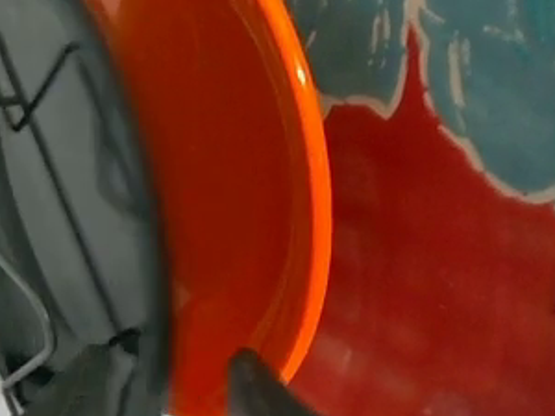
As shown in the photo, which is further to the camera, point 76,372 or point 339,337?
point 339,337

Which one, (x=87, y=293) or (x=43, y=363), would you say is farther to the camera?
(x=43, y=363)

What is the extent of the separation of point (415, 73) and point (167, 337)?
0.250ft

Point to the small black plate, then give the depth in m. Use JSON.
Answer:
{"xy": [12, 119], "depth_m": 0.164}

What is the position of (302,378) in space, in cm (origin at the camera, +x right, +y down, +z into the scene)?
(0.7, 4.7, 19.9)

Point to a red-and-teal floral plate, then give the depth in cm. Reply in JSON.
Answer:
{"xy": [520, 195], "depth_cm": 14.1}

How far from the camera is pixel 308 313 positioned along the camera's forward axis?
0.497 feet

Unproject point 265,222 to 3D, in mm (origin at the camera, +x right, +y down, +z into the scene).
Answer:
(-3, 3, 161)

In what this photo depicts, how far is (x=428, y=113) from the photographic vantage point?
15.6cm

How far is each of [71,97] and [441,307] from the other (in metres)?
0.09

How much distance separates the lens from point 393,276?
175 millimetres

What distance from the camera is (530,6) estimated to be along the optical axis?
0.13m

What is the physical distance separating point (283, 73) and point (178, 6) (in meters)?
0.04

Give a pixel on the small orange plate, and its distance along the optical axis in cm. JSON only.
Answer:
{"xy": [215, 146], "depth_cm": 16.6}

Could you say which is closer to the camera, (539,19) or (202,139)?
(539,19)

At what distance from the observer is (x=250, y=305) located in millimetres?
167

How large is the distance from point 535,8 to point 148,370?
4.04 inches

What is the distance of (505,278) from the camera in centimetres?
14.7

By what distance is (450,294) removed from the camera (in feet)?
0.53

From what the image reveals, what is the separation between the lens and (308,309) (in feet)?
0.50
